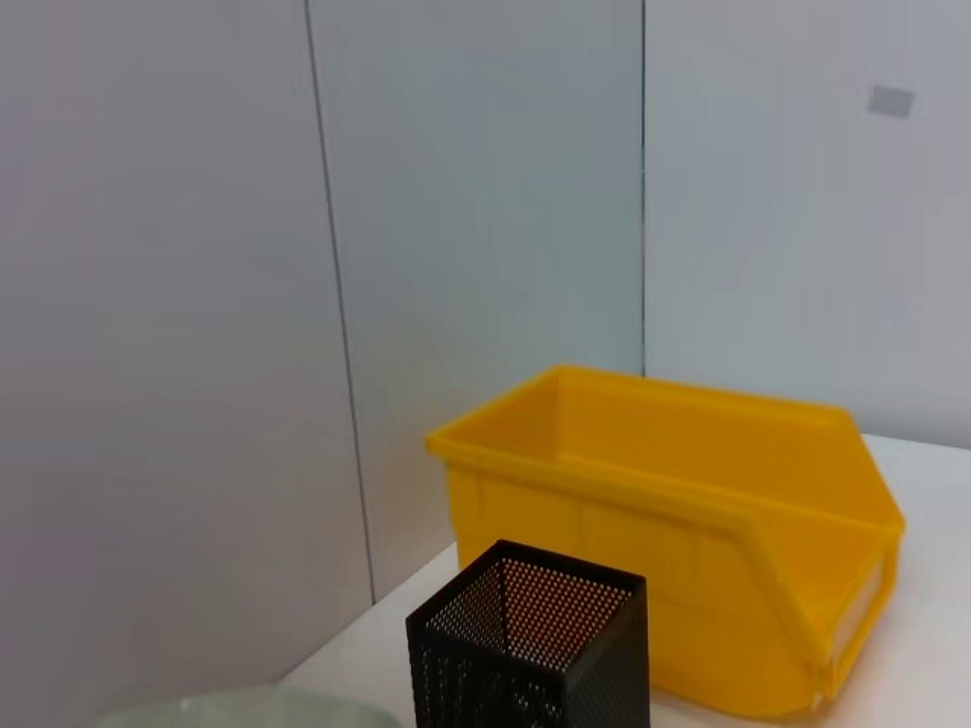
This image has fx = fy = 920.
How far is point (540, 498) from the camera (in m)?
0.472
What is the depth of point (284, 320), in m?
0.477
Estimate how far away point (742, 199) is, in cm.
78.1
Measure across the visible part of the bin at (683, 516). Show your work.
True size ≈ 24.0 cm
Edge pixels: (449, 508), (896, 579)
Apparent size = √((896 − 449)² + (579 − 508)²) = 453 px
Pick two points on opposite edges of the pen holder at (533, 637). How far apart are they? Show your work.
True size ≈ 9.6 cm
Edge pixels: (407, 633), (647, 633)
Apparent size = 647 − 407 = 240 px
